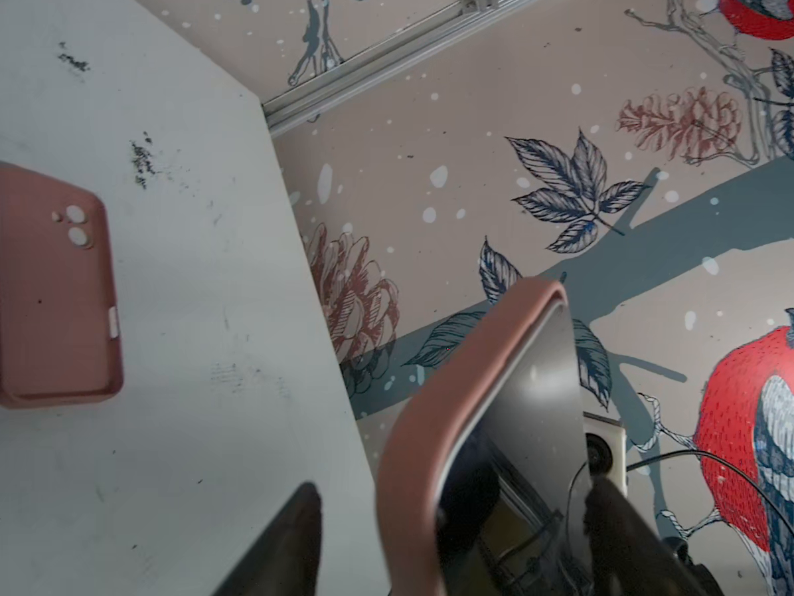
Operator: left or right to line up w/ the pink phone case near (59, 362)?
Robot: left
Operator: Estimate the distance from the camera to the pink phone case near (59, 362). Measure in cm.
Robot: 28.4 cm
